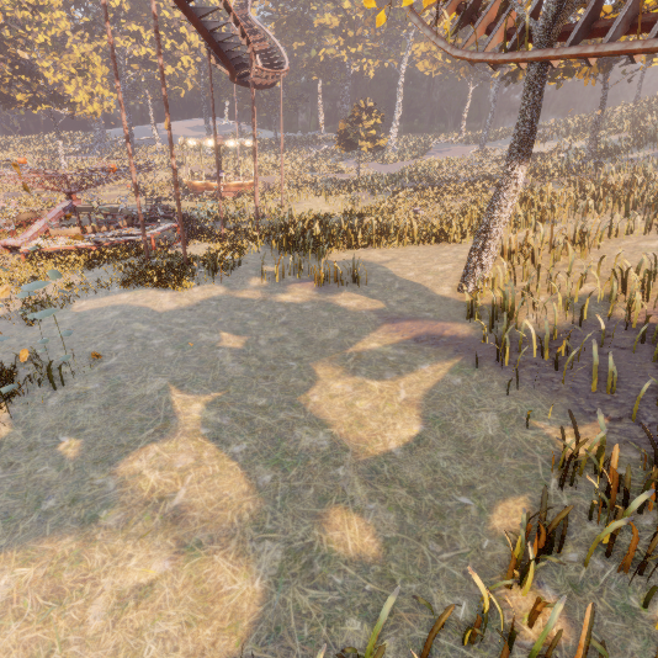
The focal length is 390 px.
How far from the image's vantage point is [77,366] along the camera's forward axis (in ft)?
30.1

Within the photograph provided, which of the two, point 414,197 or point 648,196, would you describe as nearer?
point 648,196

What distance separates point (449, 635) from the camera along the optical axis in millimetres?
4492

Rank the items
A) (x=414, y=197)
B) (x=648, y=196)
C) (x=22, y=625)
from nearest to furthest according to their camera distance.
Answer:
(x=22, y=625)
(x=648, y=196)
(x=414, y=197)

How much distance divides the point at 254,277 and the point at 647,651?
14194 millimetres

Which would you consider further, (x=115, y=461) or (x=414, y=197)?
(x=414, y=197)

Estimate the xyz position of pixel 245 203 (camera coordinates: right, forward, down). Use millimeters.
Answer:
(-7024, 32938, -10360)

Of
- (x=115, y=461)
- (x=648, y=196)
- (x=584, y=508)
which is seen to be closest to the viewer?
(x=584, y=508)

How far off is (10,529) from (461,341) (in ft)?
32.9

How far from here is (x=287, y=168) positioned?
5345 cm

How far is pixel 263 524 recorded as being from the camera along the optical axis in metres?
5.62

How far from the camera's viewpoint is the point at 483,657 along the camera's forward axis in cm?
431

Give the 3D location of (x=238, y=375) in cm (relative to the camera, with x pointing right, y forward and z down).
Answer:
(-216, 914, 110)

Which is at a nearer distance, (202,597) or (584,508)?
(202,597)

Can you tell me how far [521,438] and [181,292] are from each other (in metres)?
11.5

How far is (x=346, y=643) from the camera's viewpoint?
433 cm

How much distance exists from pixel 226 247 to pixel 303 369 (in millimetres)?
15331

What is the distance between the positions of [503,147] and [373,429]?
54.3m

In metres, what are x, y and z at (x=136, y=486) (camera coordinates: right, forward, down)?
(-3.12, 6.08, 2.54)

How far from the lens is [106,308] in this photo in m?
12.6

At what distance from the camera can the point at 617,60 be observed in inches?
929

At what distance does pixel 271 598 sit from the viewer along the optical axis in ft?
15.4

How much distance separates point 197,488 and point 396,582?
10.7 ft
